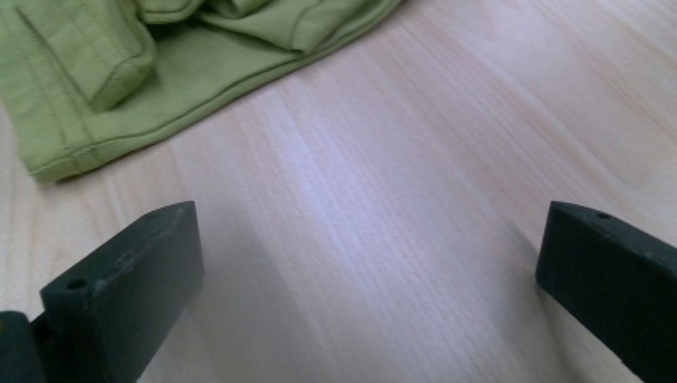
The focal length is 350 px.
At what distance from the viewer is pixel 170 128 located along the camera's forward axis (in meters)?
0.118

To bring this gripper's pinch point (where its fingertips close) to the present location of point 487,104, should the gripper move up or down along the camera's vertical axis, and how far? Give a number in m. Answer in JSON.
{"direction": "up", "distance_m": 0.039}

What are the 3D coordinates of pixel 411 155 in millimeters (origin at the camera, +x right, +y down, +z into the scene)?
(24, -12, 114)

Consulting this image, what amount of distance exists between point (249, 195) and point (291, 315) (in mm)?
39

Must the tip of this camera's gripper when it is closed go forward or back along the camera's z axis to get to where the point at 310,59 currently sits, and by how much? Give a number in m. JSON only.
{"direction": "forward", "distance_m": 0.020}

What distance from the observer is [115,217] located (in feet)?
0.344

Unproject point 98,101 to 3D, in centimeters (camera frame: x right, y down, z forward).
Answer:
(-8.3, -3.2, 11.9)

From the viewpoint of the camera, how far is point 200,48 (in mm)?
136

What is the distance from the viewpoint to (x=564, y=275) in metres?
0.076

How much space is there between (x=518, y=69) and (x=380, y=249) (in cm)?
8.9

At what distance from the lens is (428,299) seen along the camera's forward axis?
0.304ft

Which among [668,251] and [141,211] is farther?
[141,211]

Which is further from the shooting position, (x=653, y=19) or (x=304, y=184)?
(x=653, y=19)

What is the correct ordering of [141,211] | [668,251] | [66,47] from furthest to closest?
[66,47] > [141,211] > [668,251]

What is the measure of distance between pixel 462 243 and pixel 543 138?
0.162 ft

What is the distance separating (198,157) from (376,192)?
2.34 inches

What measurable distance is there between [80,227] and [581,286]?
5.23 inches

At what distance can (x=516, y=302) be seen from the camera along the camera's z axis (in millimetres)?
92

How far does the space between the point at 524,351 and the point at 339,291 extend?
0.049m

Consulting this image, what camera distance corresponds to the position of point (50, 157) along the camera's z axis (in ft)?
0.357

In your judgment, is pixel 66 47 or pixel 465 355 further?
pixel 66 47

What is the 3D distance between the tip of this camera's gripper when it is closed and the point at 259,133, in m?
0.046

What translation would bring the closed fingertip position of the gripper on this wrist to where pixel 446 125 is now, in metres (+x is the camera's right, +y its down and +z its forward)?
(0.028, -0.031, 0.006)

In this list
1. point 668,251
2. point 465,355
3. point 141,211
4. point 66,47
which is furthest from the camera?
point 66,47

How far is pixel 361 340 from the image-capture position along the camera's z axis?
0.088 metres

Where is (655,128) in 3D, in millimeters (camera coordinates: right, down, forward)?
(107, -22, 116)

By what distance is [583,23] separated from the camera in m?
0.139
